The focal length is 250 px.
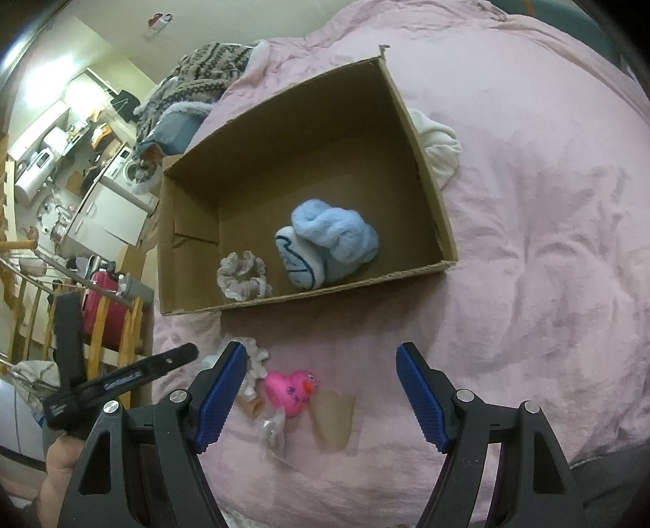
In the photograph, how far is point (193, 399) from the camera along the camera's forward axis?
7.1cm

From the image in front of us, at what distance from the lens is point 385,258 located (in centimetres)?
23.1

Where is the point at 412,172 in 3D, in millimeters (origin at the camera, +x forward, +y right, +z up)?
(226, 91, 111)

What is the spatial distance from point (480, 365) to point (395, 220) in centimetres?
15.3

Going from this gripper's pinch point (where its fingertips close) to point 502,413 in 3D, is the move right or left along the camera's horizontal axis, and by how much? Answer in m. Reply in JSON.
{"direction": "right", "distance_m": 0.062}

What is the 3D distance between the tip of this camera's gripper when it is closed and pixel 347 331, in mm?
94

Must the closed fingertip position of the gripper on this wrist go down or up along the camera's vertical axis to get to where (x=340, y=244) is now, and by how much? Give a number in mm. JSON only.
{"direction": "up", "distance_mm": 65}

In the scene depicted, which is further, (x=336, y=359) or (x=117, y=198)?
(x=117, y=198)

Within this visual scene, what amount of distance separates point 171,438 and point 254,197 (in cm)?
30.6

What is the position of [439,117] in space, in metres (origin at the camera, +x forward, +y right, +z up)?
(0.273, 0.166, 0.235)

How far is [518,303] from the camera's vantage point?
0.15 metres

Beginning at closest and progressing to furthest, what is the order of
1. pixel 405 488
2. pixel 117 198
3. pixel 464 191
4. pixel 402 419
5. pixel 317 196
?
1. pixel 405 488
2. pixel 402 419
3. pixel 464 191
4. pixel 317 196
5. pixel 117 198

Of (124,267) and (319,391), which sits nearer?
(319,391)

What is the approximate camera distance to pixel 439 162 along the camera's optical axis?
0.742ft

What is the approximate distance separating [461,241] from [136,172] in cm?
114.5

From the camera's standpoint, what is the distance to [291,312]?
258 mm

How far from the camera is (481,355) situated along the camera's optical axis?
15.2 centimetres

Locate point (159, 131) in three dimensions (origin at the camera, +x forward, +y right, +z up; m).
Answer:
(0.445, -0.413, 0.379)

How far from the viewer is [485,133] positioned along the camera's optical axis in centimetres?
22.9

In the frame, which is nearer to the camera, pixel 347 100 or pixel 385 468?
pixel 385 468

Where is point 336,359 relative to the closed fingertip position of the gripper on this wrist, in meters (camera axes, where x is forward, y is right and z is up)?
(0.086, 0.010, -0.033)

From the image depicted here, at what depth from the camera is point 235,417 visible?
0.771ft

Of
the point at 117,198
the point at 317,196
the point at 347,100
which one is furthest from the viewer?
the point at 117,198

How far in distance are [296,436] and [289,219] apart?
23.2cm

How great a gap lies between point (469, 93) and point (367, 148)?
9.82 inches

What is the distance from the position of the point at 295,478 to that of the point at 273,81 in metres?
1.07

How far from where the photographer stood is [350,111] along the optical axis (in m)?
0.21
